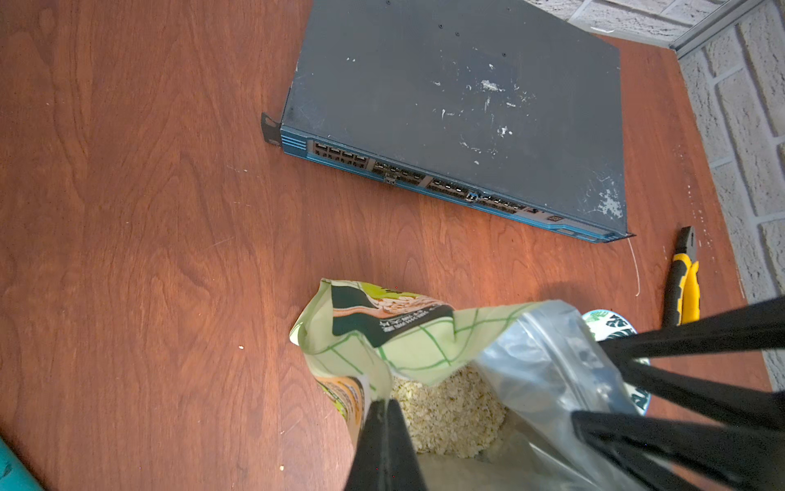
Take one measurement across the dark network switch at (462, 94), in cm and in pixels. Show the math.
Real span ≈ 42.7 cm
Edge pixels: (301, 47), (622, 141)
Apparent span = sqrt((622 - 301)^2 + (141 - 47)^2) = 334 px
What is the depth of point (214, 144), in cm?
28.8
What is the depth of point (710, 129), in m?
0.505
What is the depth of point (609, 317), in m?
0.315
